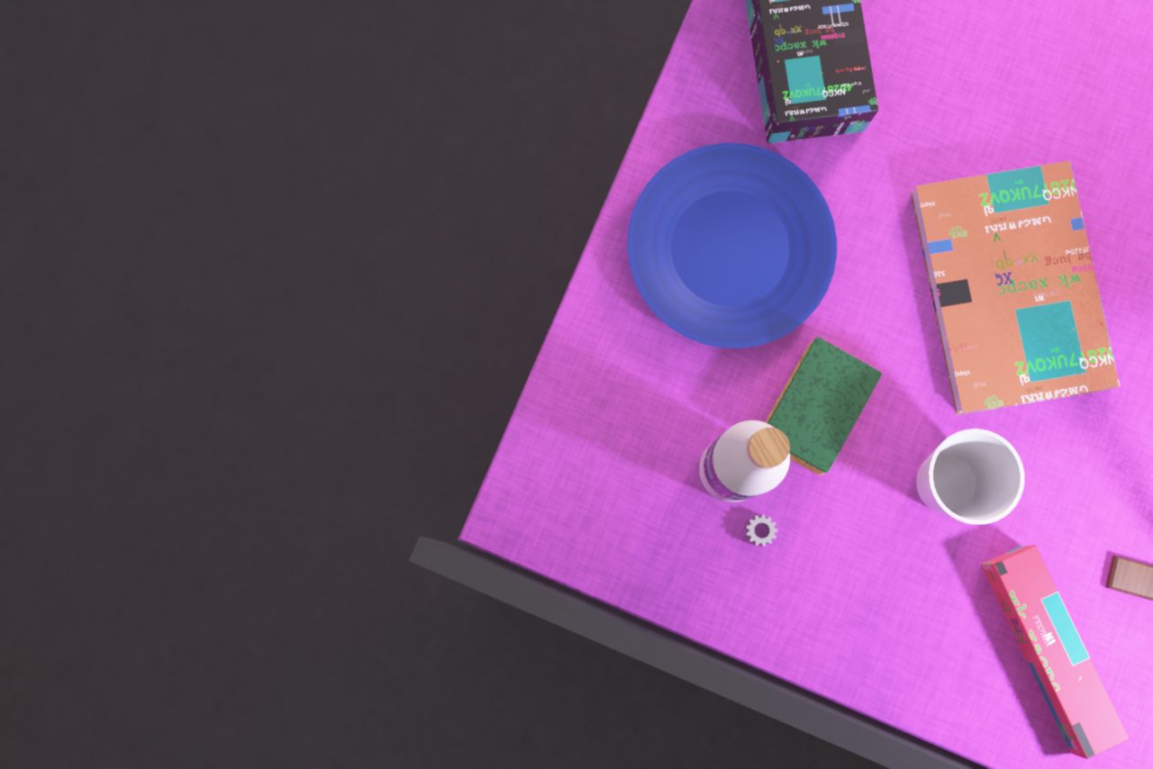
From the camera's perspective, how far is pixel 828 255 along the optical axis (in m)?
1.284

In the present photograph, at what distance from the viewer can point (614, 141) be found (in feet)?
7.441

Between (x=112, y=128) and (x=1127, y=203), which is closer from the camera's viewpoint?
(x=1127, y=203)

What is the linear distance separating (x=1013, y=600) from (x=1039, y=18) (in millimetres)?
551

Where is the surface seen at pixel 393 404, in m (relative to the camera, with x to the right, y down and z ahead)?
(-0.288, 0.032, 2.208)

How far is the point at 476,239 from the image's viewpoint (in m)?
2.244

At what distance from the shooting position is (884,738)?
1024 millimetres

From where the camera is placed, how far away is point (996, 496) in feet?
4.005

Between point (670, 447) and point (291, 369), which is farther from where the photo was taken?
point (291, 369)

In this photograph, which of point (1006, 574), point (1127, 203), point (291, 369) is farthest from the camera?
point (291, 369)

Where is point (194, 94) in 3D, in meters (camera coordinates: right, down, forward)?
(-0.619, -0.470, 2.271)

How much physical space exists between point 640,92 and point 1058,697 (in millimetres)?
1339

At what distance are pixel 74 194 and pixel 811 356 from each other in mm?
1448

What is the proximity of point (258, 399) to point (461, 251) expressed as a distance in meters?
0.396

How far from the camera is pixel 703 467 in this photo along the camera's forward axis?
1.240m

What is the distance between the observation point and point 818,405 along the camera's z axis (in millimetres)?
1244

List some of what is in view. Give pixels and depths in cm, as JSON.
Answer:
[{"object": "plate", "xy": [731, 245], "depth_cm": 129.8}, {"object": "cup", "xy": [972, 477], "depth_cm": 127.2}]

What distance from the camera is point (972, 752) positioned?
1.244 meters
